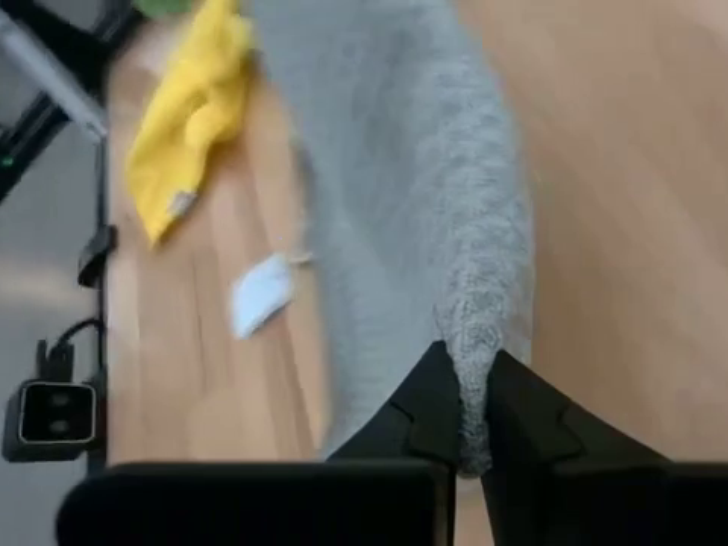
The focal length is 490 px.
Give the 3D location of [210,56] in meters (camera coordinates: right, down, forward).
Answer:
(-0.119, -0.168, 0.394)

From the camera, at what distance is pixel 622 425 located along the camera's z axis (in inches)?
6.17

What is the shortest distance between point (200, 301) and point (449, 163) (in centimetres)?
25.4

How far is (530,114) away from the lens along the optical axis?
0.712 ft

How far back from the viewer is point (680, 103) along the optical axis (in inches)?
6.89

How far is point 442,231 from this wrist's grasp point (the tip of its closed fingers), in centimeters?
3.0

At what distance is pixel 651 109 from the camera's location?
18.2 centimetres

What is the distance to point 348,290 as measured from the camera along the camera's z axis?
0.24 metres

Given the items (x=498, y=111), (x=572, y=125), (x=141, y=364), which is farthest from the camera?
(x=141, y=364)

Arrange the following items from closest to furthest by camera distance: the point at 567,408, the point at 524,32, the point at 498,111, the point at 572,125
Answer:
the point at 567,408 → the point at 498,111 → the point at 572,125 → the point at 524,32

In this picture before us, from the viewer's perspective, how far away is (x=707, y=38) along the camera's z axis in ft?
0.57

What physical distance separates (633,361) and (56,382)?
0.36 meters

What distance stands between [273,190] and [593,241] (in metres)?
0.21

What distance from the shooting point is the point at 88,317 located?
1.431ft

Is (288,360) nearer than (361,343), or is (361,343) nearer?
(361,343)

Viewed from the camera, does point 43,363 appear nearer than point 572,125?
No

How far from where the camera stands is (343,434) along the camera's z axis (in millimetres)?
224

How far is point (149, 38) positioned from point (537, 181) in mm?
508

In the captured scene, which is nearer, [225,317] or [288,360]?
[288,360]

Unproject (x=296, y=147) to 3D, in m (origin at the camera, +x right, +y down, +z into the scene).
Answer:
(-0.042, -0.080, 0.320)

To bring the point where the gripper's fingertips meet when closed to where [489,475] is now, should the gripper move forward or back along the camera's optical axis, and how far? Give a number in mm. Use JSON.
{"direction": "back", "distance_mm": 26}

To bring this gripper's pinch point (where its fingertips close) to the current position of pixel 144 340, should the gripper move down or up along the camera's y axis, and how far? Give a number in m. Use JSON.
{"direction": "down", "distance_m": 0.030}

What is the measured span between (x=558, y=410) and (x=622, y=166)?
0.486ft

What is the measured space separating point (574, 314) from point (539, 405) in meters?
0.12

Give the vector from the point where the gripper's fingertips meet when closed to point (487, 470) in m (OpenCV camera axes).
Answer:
(0.000, 0.015, -0.025)

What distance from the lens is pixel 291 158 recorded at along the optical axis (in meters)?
0.32

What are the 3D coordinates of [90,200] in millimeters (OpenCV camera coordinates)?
(-271, -72, 515)
